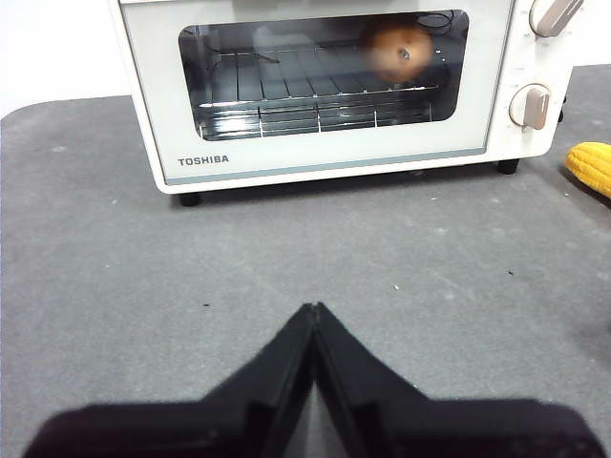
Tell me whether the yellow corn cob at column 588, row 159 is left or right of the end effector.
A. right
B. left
A
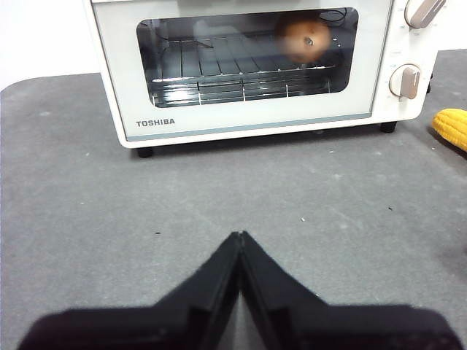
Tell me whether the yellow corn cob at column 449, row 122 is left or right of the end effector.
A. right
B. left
A
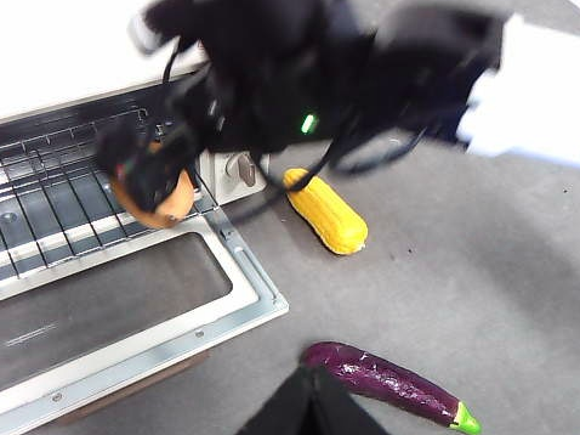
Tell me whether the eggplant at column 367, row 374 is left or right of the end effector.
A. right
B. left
A
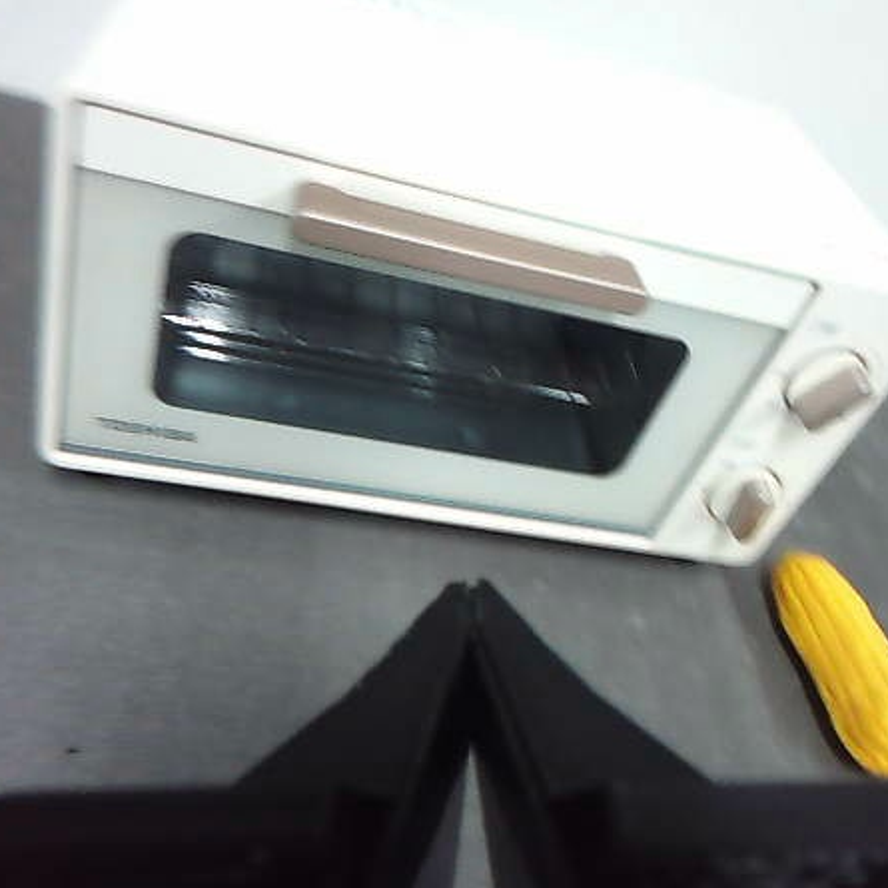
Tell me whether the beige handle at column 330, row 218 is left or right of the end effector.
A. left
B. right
A
